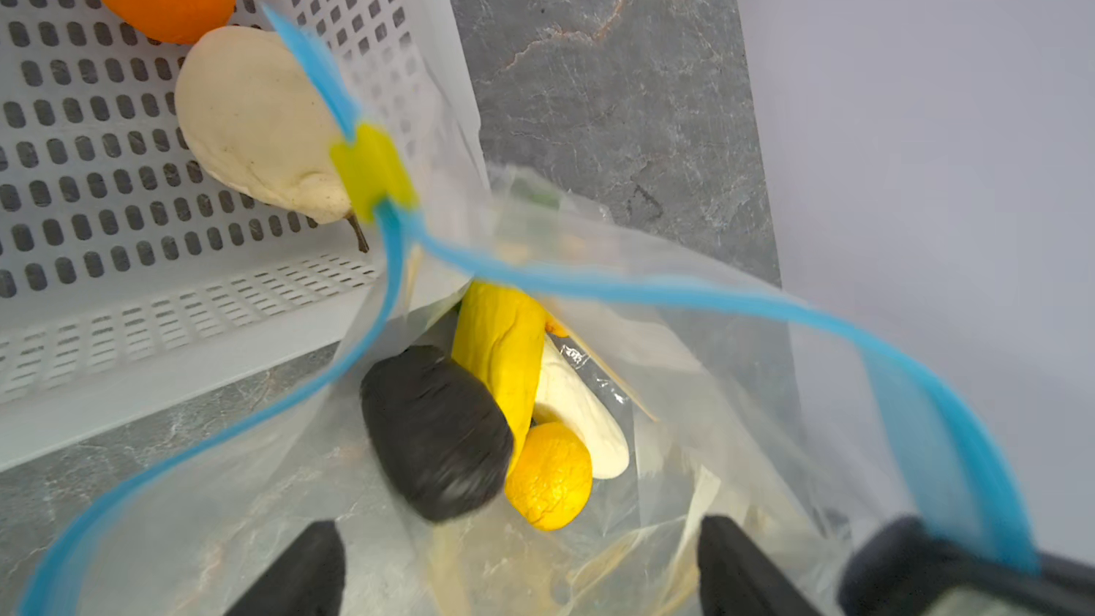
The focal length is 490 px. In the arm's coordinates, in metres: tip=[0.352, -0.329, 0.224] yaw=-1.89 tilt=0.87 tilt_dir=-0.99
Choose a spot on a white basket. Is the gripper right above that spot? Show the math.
White basket: at (28, 323)
Going straight down, the gripper lands at: (270, 437)
Gap right in the picture: about -0.096 m
Gap up in the picture: about 0.051 m
Picture right, in the arm's axes = (cos(yaw), sin(yaw)) = (cos(-1.89), sin(-1.89)) = (-0.314, -0.949)
Picture up, in the arm's axes = (-sin(yaw), cos(yaw)) = (0.949, -0.314)
Move = gap right * picture right + gap up * picture up = -0.096 * (-0.314, -0.949) + 0.051 * (0.949, -0.314) = (0.079, 0.075) m
Target = tip + move = (0.352, -0.329) + (0.079, 0.075) = (0.431, -0.254) m
Length of the move = sqrt(0.079^2 + 0.075^2) = 0.109 m
Lined up (within 0.02 m)? 0.109 >= 0.02, so no
